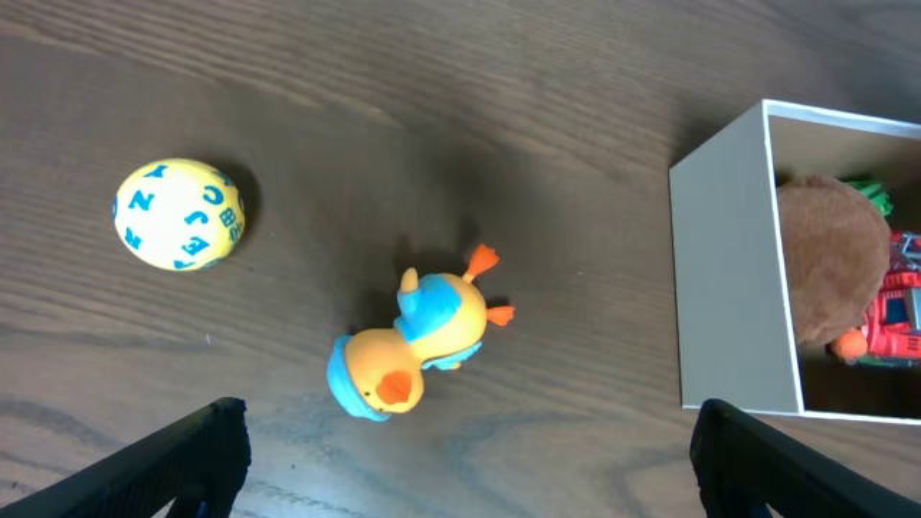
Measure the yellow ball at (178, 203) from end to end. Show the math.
True size ≈ 6.2 cm
Edges: (178, 158), (178, 269)
Apparent size = 269 - 158 = 111 px
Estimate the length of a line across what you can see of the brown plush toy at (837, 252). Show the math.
True size ≈ 9.9 cm
Edges: (828, 177), (847, 330)
Apparent size = sqrt((847 - 828)^2 + (330 - 177)^2) = 154 px
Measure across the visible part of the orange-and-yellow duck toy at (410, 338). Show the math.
True size ≈ 12.4 cm
Edges: (340, 403), (498, 259)
Apparent size = sqrt((498 - 340)^2 + (403 - 259)^2) = 214 px
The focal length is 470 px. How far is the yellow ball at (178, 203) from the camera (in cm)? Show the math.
Distance = focal length * true size / apparent size = 470 * 6.2 / 111 = 26.3 cm
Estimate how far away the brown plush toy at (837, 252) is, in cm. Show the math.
Distance = focal length * true size / apparent size = 470 * 9.9 / 154 = 30.2 cm
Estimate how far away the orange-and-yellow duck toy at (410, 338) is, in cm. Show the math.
Distance = focal length * true size / apparent size = 470 * 12.4 / 214 = 27.2 cm
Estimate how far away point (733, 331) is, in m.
0.287
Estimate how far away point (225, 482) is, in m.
0.088
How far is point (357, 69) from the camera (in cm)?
35.4
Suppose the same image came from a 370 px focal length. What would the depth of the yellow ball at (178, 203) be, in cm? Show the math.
Distance = focal length * true size / apparent size = 370 * 6.2 / 111 = 20.7 cm
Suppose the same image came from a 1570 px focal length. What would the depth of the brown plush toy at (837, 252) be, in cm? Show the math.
Distance = focal length * true size / apparent size = 1570 * 9.9 / 154 = 100.9 cm
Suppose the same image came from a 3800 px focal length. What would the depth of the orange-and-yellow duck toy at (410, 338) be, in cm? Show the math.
Distance = focal length * true size / apparent size = 3800 * 12.4 / 214 = 220.2 cm
